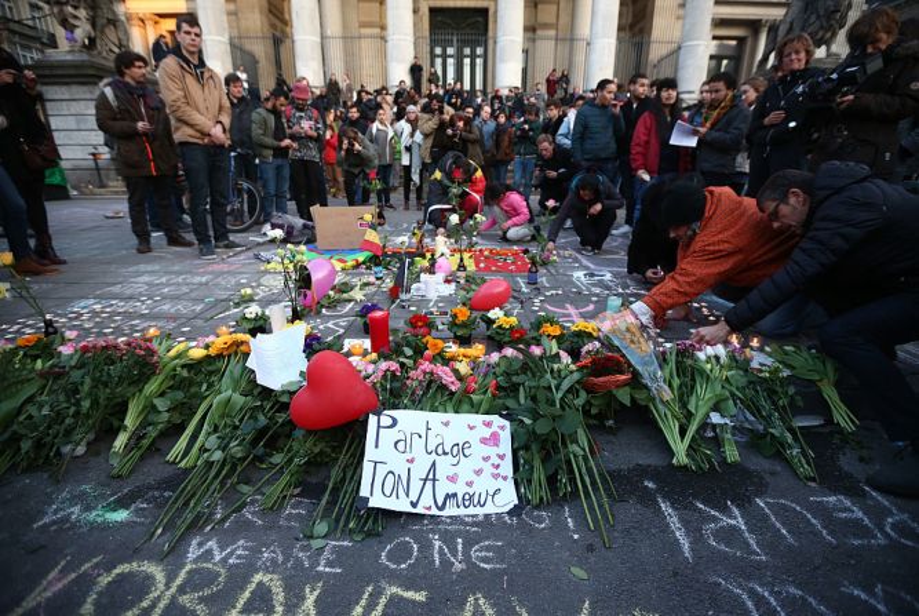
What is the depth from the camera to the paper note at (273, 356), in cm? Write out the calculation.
Edge pixels: (288, 325), (288, 389)
Real size parallel to the image plane: about 28.9 cm
Size in the image = 389 - 325 = 64 px
Focal length: about 470 px
Distance = focal length * real size / size in the image = 470 * 28.9 / 64 = 212.2 cm
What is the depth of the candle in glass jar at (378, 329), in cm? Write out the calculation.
Edge pixels: (378, 310), (379, 353)
Real size parallel to the image plane: about 23.3 cm
Size in the image = sqrt((379 - 378)^2 + (353 - 310)^2) = 43 px
Distance = focal length * real size / size in the image = 470 * 23.3 / 43 = 254.7 cm
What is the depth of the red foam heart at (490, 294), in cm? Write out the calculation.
Edge pixels: (474, 310), (507, 281)
Real size parallel to the image plane: about 32.6 cm
Size in the image = sqrt((507 - 474)^2 + (310 - 281)^2) = 44 px
Distance = focal length * real size / size in the image = 470 * 32.6 / 44 = 348.2 cm
